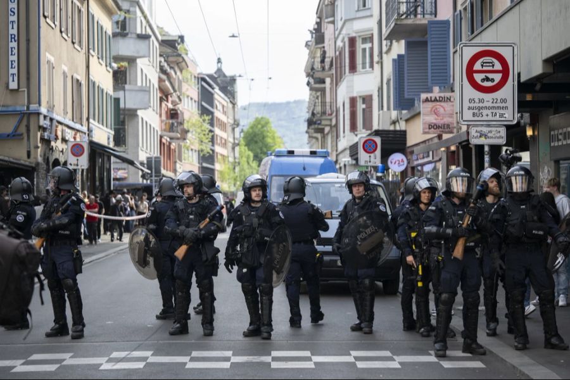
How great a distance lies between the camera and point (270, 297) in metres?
11.0

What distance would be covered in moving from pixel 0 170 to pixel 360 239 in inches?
767

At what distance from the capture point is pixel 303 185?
1227 cm

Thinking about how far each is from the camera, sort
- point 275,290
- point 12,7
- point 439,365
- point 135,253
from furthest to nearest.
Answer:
point 12,7 → point 275,290 → point 135,253 → point 439,365

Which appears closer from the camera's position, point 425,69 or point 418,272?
point 418,272

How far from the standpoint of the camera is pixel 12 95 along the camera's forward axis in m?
29.9

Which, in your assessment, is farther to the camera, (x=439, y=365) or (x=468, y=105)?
(x=468, y=105)

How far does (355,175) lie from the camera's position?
12.0m

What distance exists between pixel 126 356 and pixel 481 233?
3.65m

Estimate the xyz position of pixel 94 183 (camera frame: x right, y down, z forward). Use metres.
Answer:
(-7.83, -0.25, 40.62)

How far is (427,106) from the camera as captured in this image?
2181 cm

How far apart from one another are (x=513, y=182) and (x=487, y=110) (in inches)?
81.3

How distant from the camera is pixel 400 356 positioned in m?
9.55

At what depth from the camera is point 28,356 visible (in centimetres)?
970

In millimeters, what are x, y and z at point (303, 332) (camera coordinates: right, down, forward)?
(206, 1629, 11305)

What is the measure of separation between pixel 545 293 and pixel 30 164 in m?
21.8

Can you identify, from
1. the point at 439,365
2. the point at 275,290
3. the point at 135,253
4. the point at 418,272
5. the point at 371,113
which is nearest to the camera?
the point at 439,365

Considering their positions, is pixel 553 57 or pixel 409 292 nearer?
pixel 409 292

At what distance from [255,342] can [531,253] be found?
302cm

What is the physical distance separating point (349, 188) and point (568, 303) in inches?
155

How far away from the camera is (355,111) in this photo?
167 feet

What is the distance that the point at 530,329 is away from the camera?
1123cm

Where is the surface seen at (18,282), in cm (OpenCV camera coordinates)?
(-188, 65, 698)
